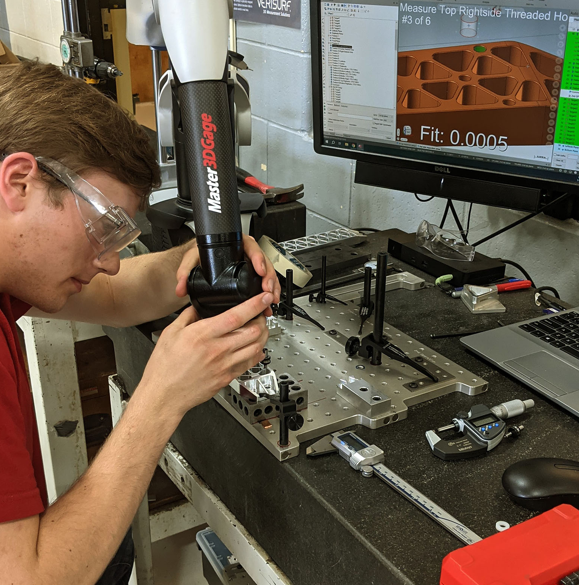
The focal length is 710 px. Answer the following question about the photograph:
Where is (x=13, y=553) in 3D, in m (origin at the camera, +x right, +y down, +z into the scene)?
(-0.25, 0.24, 0.65)

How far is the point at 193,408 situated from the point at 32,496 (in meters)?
0.35

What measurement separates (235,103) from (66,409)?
2.36 ft

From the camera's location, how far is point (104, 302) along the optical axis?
1.15 metres

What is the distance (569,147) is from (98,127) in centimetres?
67

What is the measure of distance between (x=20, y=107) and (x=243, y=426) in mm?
442

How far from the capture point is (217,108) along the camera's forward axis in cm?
77

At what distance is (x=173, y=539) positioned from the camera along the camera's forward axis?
180 centimetres

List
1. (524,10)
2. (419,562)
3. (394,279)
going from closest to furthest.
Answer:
(419,562)
(524,10)
(394,279)

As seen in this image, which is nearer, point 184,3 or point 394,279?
point 184,3

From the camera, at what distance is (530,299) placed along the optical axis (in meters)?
1.18

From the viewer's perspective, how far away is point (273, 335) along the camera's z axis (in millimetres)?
1034

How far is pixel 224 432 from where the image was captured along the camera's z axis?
92 centimetres

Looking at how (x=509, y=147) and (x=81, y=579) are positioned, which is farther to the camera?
(x=509, y=147)

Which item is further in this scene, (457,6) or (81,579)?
(457,6)

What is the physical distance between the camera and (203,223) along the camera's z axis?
0.77 m

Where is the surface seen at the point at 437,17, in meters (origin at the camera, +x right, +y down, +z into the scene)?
(0.23, -0.43, 1.10)

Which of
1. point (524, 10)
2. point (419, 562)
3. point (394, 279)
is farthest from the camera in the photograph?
point (394, 279)

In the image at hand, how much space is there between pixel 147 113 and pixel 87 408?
1317mm

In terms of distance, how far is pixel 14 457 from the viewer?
0.67 metres

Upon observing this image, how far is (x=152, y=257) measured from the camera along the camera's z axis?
46.7 inches

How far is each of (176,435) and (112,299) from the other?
0.24 metres

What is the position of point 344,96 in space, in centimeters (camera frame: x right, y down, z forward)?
(10, -34, 125)
